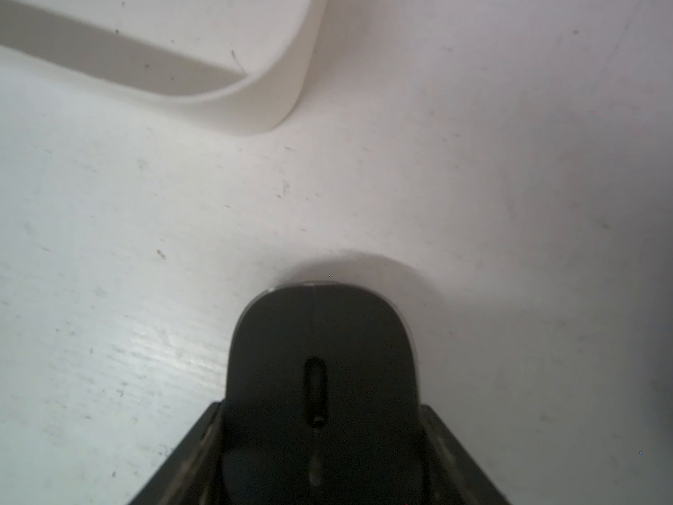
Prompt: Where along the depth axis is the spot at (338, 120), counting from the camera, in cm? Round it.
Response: The depth is 10cm.

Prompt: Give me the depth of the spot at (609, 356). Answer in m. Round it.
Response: Maybe 0.11m.

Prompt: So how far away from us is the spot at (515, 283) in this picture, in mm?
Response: Estimated at 105mm.

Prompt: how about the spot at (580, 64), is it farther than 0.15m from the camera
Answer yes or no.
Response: No.

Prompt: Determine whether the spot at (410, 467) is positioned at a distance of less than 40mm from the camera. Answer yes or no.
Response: No.

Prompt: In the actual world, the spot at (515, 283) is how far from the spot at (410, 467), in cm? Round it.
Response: The distance is about 6cm.

